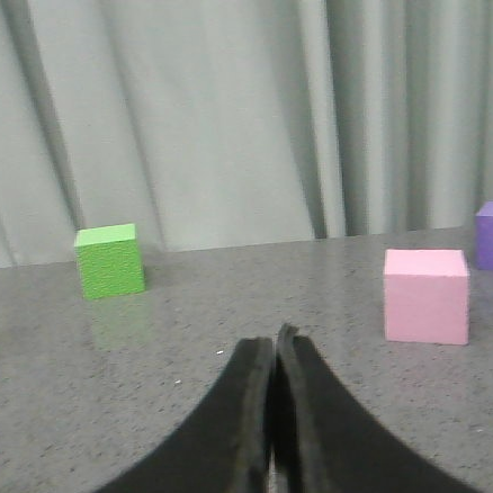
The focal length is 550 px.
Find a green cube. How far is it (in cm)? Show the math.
Location: (108, 252)
Edge pixels: (104, 227), (114, 295)
Size in pixels = sqrt((114 - 104)^2 + (295 - 227)^2) = 69 px
Physical size: about 7.6 cm
Depth = focal length * physical size / size in pixels = 550 * 7.6 / 69 = 60.6 cm
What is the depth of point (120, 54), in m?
0.653
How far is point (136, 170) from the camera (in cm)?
67.2
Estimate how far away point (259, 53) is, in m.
0.649
